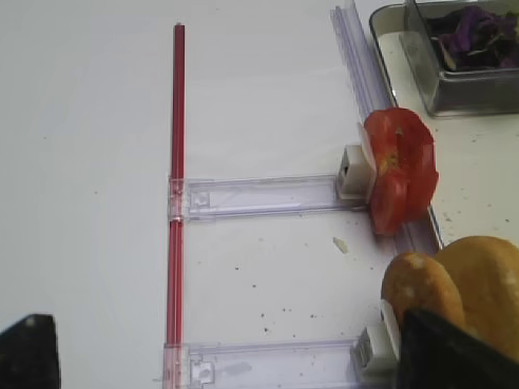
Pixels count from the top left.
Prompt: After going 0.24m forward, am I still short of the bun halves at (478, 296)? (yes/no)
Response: no

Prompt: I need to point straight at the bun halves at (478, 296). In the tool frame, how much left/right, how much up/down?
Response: 12.6cm to the right and 5.6cm down

